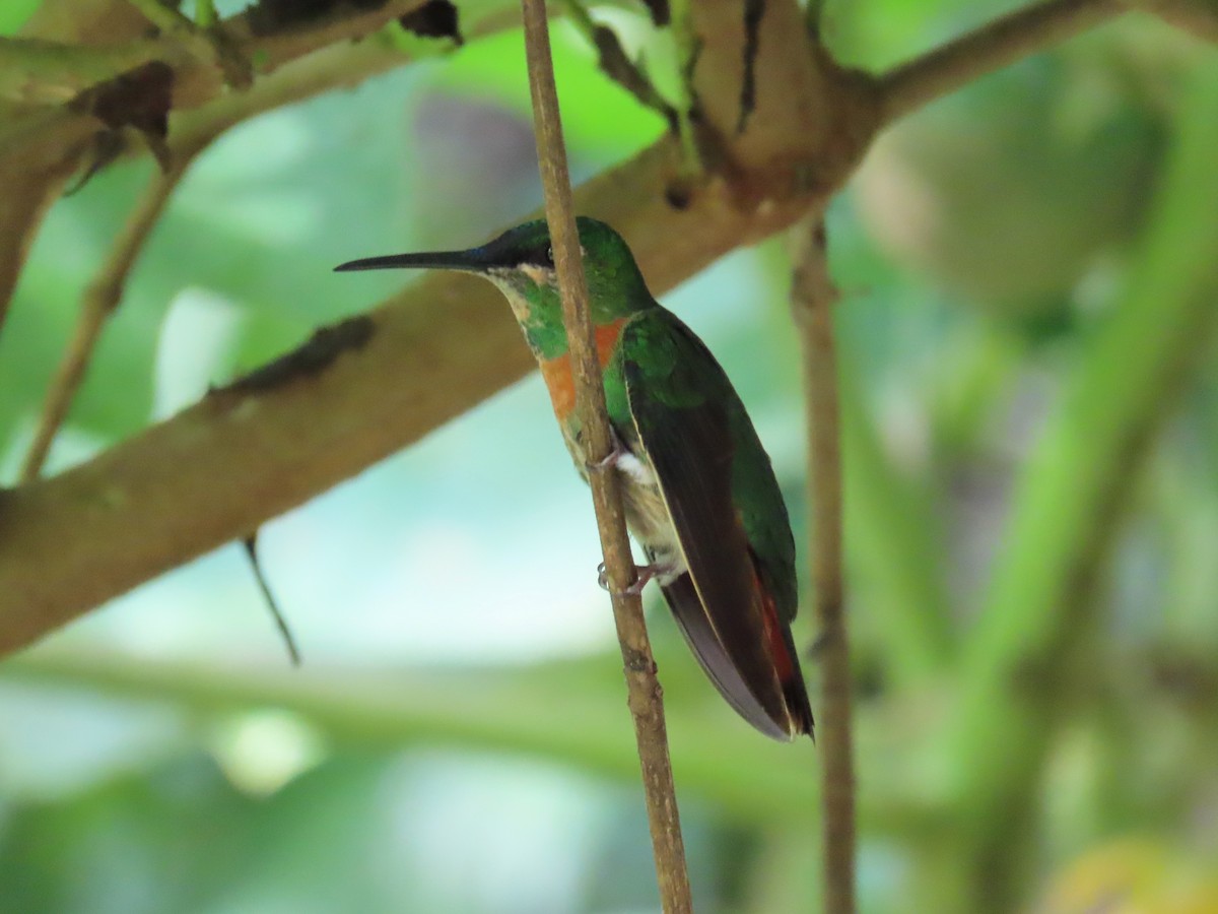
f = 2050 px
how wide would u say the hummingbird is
Around 31 mm

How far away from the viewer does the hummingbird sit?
Around 356 mm

